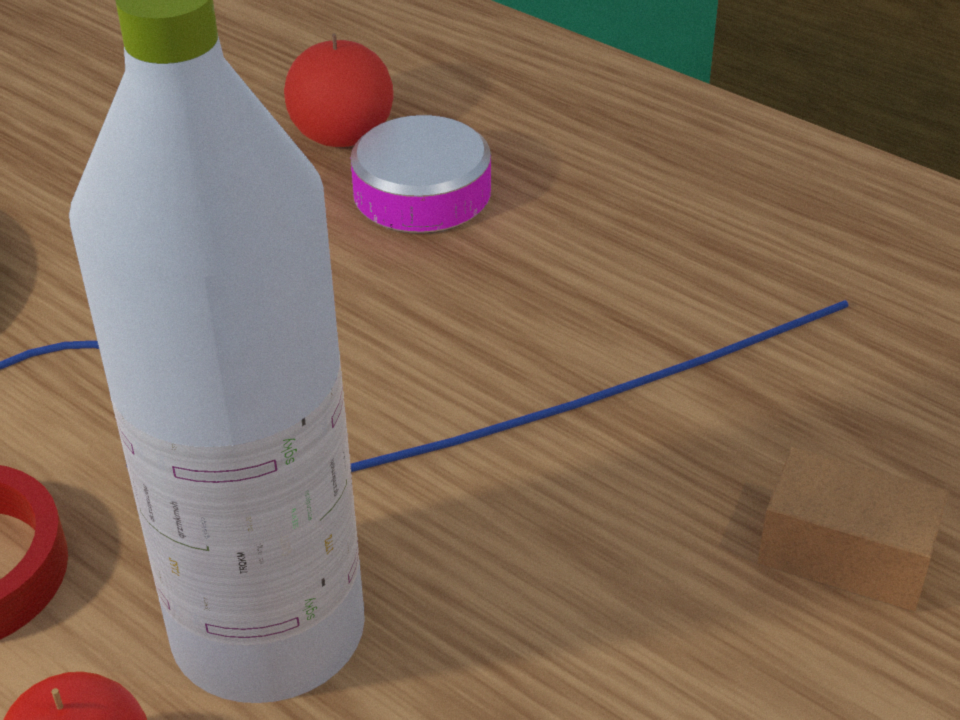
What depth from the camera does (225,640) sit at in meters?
0.611

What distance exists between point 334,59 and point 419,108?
9.2cm

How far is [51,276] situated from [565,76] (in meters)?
0.380

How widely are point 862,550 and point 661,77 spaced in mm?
462

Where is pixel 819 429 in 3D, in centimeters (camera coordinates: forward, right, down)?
(76.2, 17.5, 3.6)

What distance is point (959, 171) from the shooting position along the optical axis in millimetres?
2361

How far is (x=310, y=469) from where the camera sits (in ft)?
1.854

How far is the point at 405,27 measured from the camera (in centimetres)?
108.2

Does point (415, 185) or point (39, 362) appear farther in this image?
point (415, 185)

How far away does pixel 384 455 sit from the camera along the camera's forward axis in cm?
74.5

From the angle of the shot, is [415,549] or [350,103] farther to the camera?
[350,103]

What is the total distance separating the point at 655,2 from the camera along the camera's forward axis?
2.882m

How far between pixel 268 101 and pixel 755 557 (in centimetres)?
49.3

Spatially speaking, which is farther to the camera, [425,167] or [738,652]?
[425,167]

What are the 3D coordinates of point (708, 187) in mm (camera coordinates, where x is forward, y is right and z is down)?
(926, 143, -108)

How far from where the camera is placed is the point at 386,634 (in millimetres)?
666

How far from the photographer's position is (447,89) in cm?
101.7
